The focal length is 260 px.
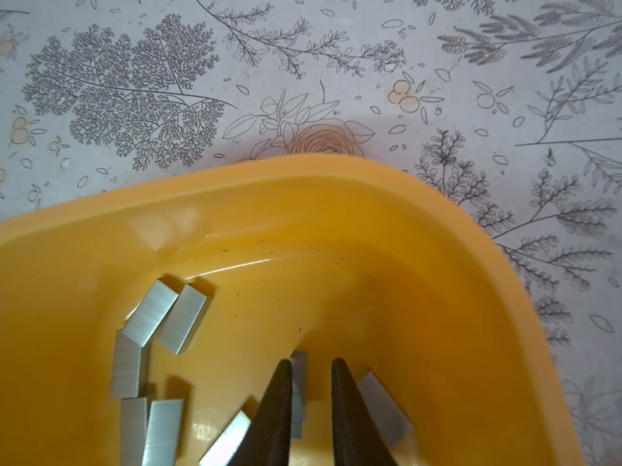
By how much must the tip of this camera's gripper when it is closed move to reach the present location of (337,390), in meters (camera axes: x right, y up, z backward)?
(0.009, 0.004, 0.017)

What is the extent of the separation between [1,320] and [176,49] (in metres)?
0.145

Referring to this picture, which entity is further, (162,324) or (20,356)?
(162,324)

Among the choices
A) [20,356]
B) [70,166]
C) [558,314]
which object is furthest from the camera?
[70,166]

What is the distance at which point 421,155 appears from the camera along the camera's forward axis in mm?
128

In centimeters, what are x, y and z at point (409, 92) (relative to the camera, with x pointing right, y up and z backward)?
(5.1, 6.8, -13.3)

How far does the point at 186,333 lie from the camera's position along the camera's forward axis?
118 mm

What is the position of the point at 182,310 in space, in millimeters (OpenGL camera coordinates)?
(-58, -32, -119)

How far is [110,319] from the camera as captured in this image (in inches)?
4.59

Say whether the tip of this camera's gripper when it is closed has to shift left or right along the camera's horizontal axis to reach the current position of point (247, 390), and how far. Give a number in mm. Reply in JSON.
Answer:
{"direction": "left", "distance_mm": 27}

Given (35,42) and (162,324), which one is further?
(35,42)

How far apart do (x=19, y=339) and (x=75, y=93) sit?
0.450 ft

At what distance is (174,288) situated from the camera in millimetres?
121

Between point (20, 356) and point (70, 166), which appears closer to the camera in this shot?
point (20, 356)

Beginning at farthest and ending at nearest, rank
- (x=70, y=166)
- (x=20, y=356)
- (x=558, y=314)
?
(x=70, y=166) → (x=558, y=314) → (x=20, y=356)

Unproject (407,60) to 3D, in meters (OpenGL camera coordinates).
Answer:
(0.051, 0.085, -0.135)

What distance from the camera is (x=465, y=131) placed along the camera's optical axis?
0.127m

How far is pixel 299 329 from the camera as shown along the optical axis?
118 mm

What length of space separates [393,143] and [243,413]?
5.30 inches

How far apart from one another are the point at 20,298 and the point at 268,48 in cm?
14.7

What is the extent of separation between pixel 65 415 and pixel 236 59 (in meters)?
0.169

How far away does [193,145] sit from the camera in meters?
0.140

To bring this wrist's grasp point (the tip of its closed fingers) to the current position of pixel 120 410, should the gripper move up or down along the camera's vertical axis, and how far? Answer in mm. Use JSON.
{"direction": "down", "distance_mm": 25}

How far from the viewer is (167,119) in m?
0.144

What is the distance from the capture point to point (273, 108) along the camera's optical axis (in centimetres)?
13.9

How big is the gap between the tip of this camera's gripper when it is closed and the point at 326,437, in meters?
0.037

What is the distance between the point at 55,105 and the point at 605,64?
29.7 centimetres
